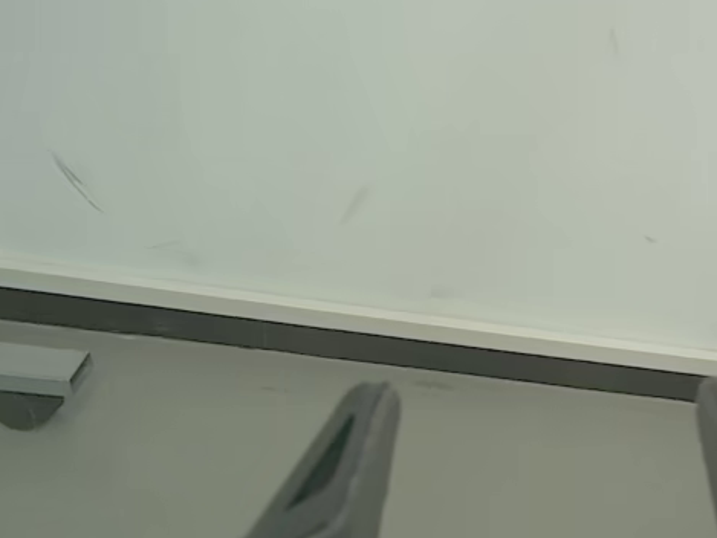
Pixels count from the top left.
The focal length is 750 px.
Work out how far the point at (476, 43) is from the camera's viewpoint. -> 64.1 cm
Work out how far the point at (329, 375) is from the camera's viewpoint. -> 82.0 cm
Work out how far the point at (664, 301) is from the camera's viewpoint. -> 73.0 cm
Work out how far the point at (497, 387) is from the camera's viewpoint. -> 80.8 cm
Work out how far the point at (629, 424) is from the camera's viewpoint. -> 75.8 cm
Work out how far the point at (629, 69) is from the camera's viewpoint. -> 62.2 cm
